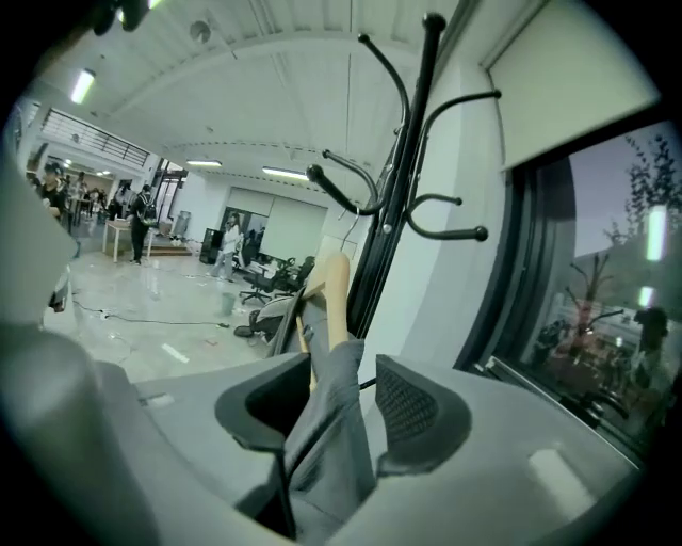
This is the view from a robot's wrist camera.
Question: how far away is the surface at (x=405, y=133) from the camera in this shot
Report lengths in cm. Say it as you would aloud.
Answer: Twenty-one centimetres.

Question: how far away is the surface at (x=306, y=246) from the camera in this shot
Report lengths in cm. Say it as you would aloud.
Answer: Four hundred twenty-seven centimetres.

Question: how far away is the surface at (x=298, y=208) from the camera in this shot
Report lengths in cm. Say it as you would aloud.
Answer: Four hundred sixteen centimetres.

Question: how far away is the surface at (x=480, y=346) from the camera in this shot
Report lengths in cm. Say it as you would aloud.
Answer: Forty centimetres.

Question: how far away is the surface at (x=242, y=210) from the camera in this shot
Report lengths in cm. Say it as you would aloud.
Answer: Four hundred twenty-two centimetres.

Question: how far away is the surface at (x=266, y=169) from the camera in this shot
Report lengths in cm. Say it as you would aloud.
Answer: Two hundred sixty-three centimetres.

